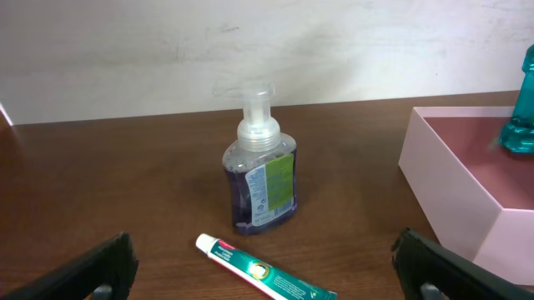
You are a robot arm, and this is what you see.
After turning this image 90 degrees to the right, is the teal mouthwash bottle @ column 516, row 138 in the bottom or top half?
bottom
Turn this photo 90° to the right: does the teal mouthwash bottle @ column 516, row 138 end up above or below the soap pump bottle @ column 260, row 155?
below
